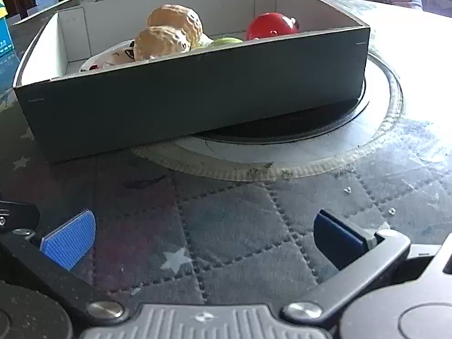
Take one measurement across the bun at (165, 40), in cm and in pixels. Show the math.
Physical size ≈ 4.0 cm
Opposite edges: (133, 45), (186, 37)
Apparent size = √((186 - 133)² + (45 - 37)²) = 54 px
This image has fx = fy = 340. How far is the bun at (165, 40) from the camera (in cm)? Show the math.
Distance from the camera = focal length · physical size / apparent size = 340 · 4.0 / 54 = 25.2 cm
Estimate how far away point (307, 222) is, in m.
0.187
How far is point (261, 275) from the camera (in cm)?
16.3
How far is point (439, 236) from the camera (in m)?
0.160
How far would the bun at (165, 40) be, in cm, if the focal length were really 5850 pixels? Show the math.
Distance from the camera = focal length · physical size / apparent size = 5850 · 4.0 / 54 = 433.3 cm
